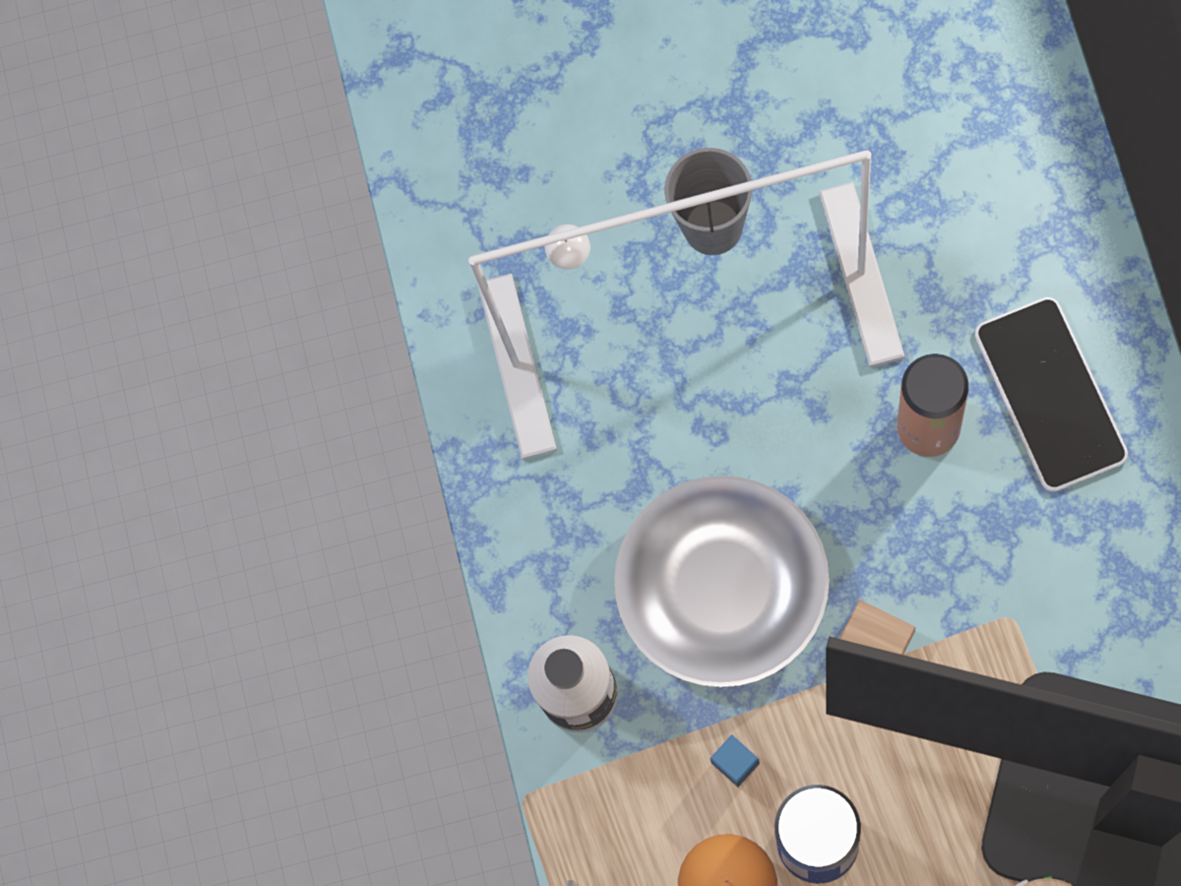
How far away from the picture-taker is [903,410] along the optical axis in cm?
209.5

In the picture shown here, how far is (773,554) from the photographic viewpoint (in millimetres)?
2174

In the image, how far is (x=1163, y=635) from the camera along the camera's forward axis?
7.005 ft

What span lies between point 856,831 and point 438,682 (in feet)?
3.507

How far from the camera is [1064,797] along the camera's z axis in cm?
210.0

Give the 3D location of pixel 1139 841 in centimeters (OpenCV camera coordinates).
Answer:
(43.5, 31.6, 208.7)

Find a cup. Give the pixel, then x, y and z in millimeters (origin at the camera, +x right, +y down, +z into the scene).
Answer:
[703, 179], at (89, -208, 2083)

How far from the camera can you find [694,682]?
2.126 meters

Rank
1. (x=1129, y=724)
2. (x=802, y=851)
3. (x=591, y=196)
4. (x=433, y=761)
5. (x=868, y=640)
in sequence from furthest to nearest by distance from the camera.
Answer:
(x=433, y=761) > (x=591, y=196) > (x=868, y=640) > (x=802, y=851) > (x=1129, y=724)

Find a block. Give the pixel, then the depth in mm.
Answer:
(734, 760), 2103 mm

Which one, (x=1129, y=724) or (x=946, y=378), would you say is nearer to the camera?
(x=1129, y=724)

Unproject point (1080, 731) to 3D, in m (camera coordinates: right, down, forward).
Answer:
(0.338, 0.200, 1.819)

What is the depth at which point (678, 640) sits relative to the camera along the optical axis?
85.03 inches

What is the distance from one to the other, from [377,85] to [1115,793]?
0.889 metres

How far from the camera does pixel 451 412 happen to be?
7.325 ft

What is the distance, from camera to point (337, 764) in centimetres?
298.5

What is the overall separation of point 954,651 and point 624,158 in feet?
1.674

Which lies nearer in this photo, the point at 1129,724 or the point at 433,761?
the point at 1129,724

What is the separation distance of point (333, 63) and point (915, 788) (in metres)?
1.424
